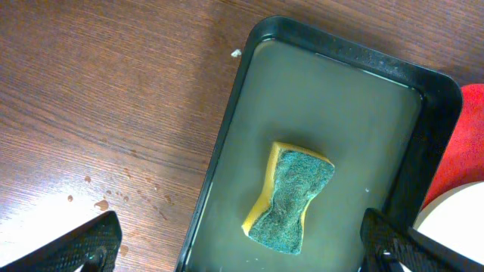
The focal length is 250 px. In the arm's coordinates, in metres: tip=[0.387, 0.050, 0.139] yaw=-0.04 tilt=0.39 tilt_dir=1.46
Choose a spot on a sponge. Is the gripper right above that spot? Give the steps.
Sponge: pixel (299, 171)
Spot straight below the gripper: (237, 160)
Offset right in the image ≈ 0.055 m
Offset up in the image ≈ -0.005 m
Image right, in the arm's axes = (cos(yaw), sin(yaw)) = (cos(-0.04), sin(-0.04)) = (0.999, -0.040)
Image up, in the arm's axes = (-sin(yaw), cos(yaw)) = (0.040, 0.999)
Move = offset right * image right + offset up * image up = 0.055 * (0.999, -0.040) + (-0.005) * (0.040, 0.999) = (0.055, -0.007) m
Target = tip + move = (0.387, 0.050) + (0.055, -0.007) = (0.442, 0.043) m
Distance to move = sqrt(0.055^2 + (-0.007)^2) = 0.055 m
Lined up (within 0.02 m)? 0.055 >= 0.02, so no
